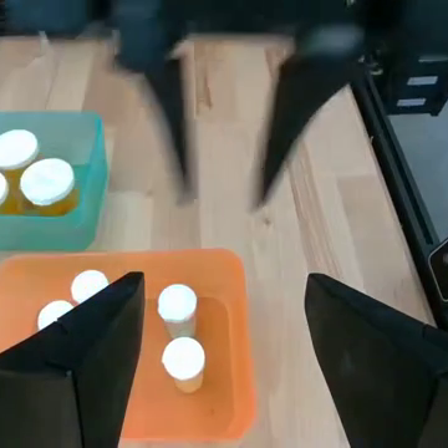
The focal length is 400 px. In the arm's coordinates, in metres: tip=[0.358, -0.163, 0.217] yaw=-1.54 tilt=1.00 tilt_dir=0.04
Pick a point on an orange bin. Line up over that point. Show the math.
Orange bin: at (222, 286)
Spot straight below the gripper: (206, 445)
Offset right in the image ≈ 0.014 m
Offset up in the image ≈ 0.110 m
Image right, in the arm's axes = (cos(yaw), sin(yaw)) = (cos(-1.54), sin(-1.54)) = (0.031, -1.000)
Image up, in the arm's axes = (-sin(yaw), cos(yaw)) = (1.000, 0.031)
Move = offset right · image right + offset up · image up = 0.014 · (0.031, -1.000) + 0.110 · (1.000, 0.031) = (0.110, -0.011) m
Target = tip + move = (0.358, -0.163) + (0.110, -0.011) = (0.468, -0.174) m
Length of the move = √(0.110² + (-0.011)²) = 0.111 m
Lined up before the move (within 0.02 m)? 0.111 ≥ 0.02, so no
